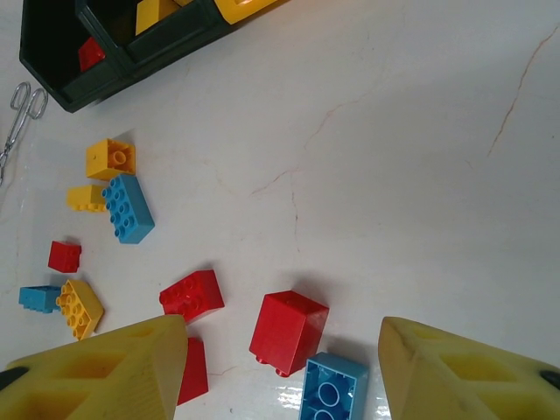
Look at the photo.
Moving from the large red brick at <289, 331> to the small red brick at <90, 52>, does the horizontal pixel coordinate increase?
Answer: no
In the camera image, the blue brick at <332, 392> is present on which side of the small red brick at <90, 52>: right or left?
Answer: right
